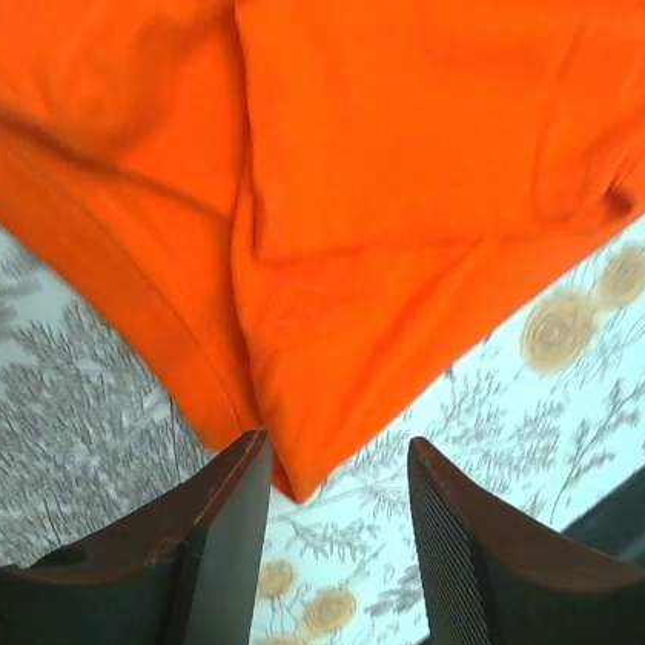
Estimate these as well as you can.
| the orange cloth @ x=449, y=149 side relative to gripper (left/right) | Right |
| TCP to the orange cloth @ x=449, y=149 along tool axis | 11 cm |
